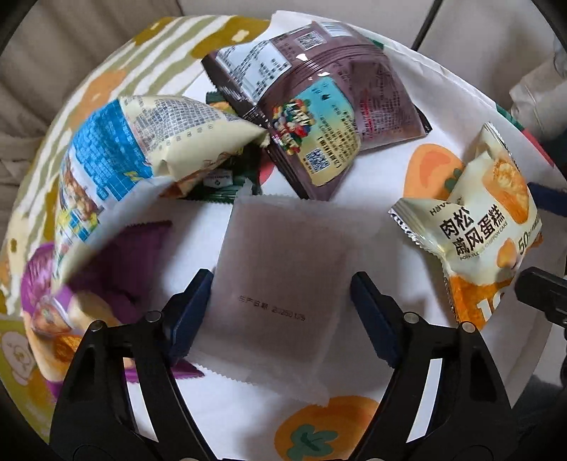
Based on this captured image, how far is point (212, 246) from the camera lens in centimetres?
13.7

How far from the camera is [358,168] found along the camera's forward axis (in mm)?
139

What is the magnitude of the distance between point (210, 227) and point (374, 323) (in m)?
0.11

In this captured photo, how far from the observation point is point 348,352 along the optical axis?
0.11m

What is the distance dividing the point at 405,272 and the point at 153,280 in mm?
175

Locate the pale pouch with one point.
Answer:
(280, 280)

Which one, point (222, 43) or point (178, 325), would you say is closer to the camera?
point (178, 325)

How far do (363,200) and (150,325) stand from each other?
13.4 cm

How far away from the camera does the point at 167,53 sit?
50.8 centimetres

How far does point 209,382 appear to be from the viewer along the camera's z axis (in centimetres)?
11.3

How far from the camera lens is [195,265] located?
0.14m

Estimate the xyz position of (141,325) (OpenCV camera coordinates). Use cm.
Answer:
(-5.3, 4.0, 6.3)

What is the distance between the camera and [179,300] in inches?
3.27

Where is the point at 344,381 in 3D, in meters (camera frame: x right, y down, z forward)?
(0.040, 0.104, 0.108)

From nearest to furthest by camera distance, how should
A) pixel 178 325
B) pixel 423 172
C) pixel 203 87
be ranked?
pixel 178 325, pixel 423 172, pixel 203 87

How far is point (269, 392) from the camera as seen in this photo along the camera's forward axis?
109 mm

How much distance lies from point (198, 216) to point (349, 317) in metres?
0.12
